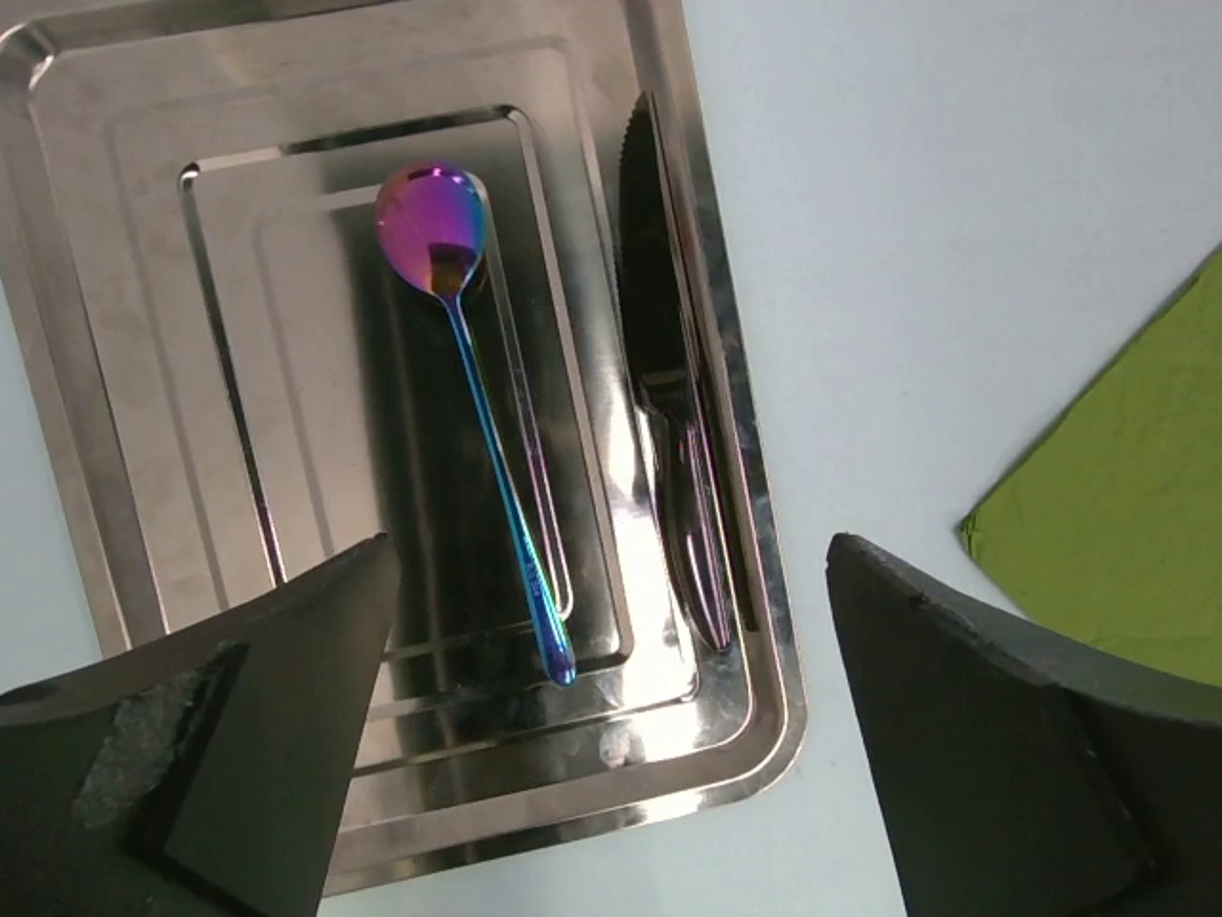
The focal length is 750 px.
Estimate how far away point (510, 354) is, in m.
0.289
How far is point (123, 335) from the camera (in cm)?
27.5
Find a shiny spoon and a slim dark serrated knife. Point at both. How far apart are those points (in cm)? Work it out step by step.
Shiny spoon: pixel (430, 209), depth ~ 27.1 cm
Slim dark serrated knife: pixel (652, 300), depth ~ 29.0 cm
Difference across the image ~ 8.7 cm
Depth difference = 29.0 - 27.1 = 1.9 cm
Straight-line distance = sqrt(difference across the image**2 + depth difference**2) = sqrt(8.7**2 + 1.9**2) = 8.9 cm
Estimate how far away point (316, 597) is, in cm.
11.1
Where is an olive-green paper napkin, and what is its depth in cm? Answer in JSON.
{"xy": [1100, 533], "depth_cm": 31.2}
